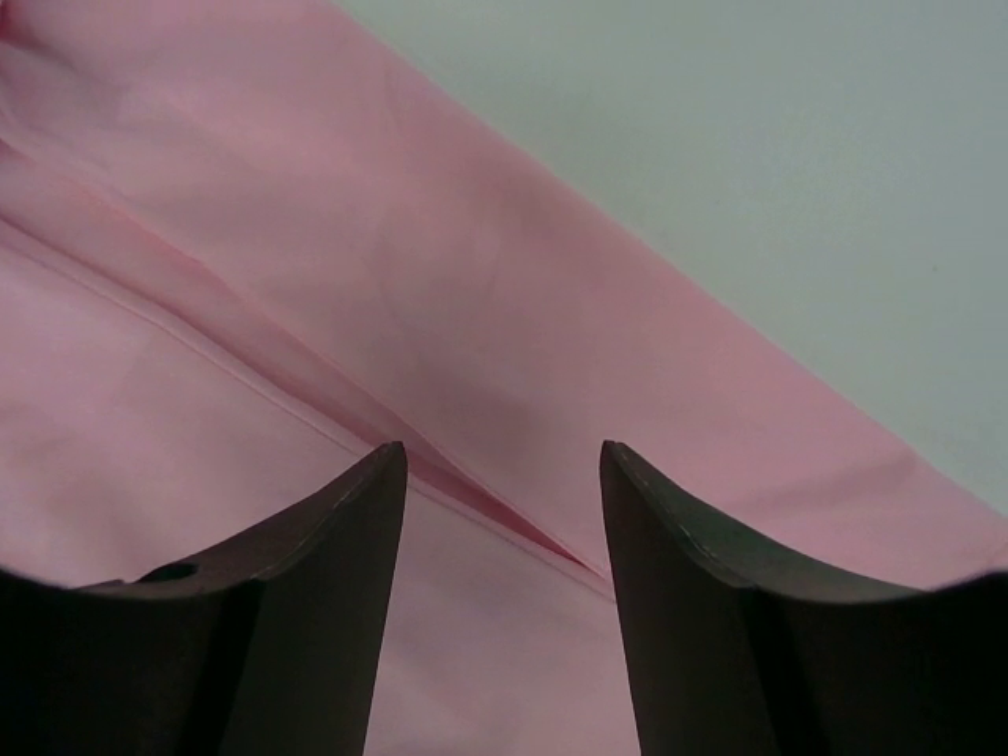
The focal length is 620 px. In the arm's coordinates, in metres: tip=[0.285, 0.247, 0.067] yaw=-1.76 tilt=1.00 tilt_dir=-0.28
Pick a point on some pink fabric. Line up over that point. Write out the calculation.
Pink fabric: pixel (277, 263)
Where the gripper would land: (478, 457)
Error right in the picture ≈ -0.067 m
Error up in the picture ≈ 0.063 m
Picture right, in the arm's axes = (cos(yaw), sin(yaw)) = (cos(-1.76), sin(-1.76)) = (-0.188, -0.982)
Picture up, in the arm's axes = (-sin(yaw), cos(yaw)) = (0.982, -0.188)
Move = error right × picture right + error up × picture up = -0.067 × (-0.188, -0.982) + 0.063 × (0.982, -0.188) = (0.074, 0.054) m
New position = tip + move = (0.285, 0.247) + (0.074, 0.054) = (0.359, 0.301) m
Length of the move = √(0.074² + 0.054²) = 0.092 m
Lined up before the move (within 0.02 m)? 0.092 ≥ 0.02, so no
